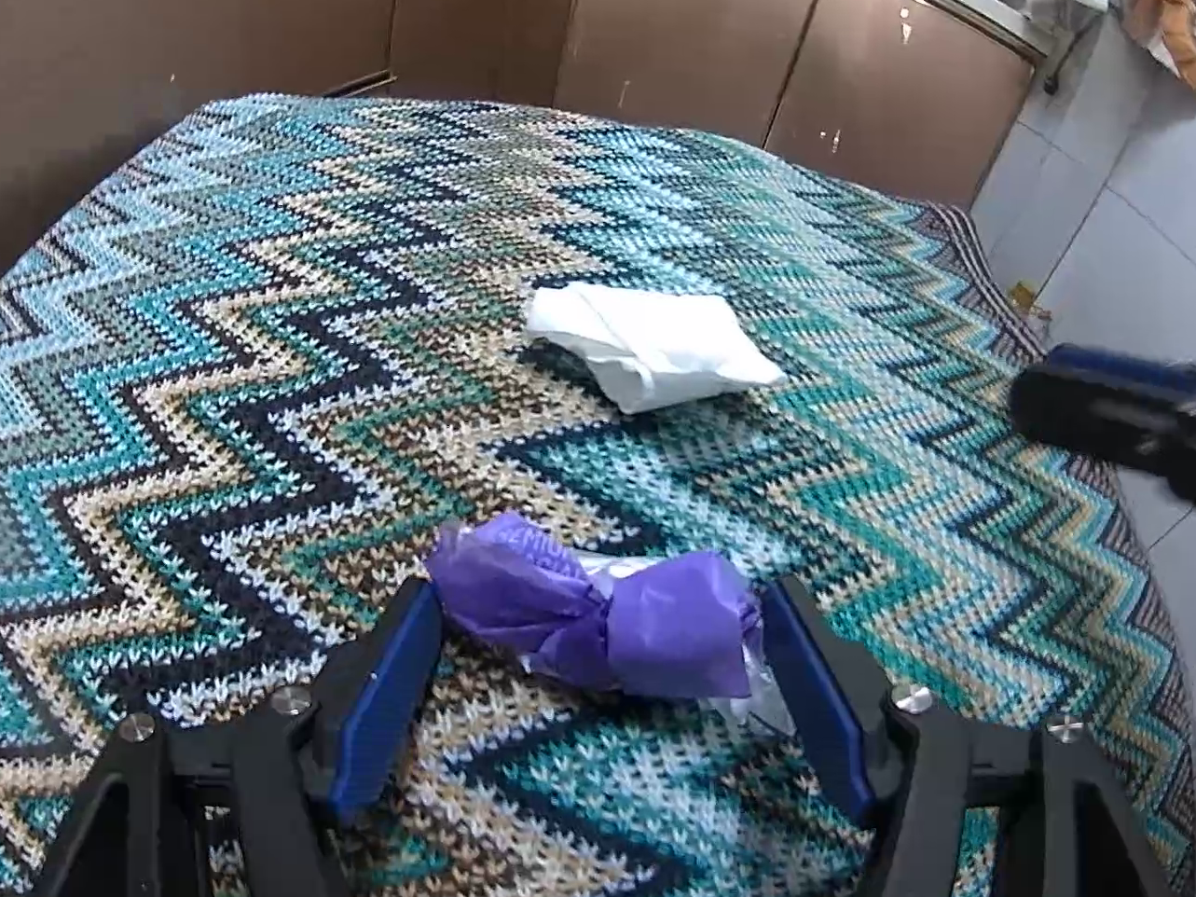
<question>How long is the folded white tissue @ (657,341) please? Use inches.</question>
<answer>2.9 inches.</answer>
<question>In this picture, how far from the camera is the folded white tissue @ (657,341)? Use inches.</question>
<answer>6.8 inches.</answer>
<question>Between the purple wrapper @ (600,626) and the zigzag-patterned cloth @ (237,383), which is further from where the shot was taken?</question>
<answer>The zigzag-patterned cloth.</answer>
